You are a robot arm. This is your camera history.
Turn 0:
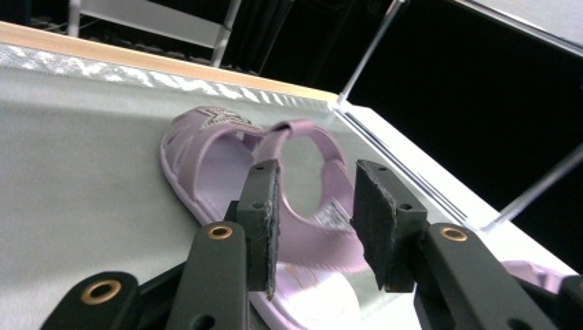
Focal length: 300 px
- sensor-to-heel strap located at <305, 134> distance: 15.6 cm
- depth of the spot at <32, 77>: 20.5 cm
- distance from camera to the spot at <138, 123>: 21.8 cm
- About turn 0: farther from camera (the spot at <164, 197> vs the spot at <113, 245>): the spot at <164, 197>
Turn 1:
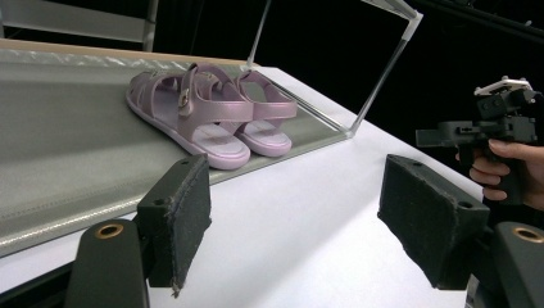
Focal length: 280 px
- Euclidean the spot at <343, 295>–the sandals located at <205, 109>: 17.7 cm
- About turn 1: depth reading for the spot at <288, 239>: 22.0 cm
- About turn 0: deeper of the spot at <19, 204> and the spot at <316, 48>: the spot at <316, 48>
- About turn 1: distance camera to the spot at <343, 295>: 19.3 cm
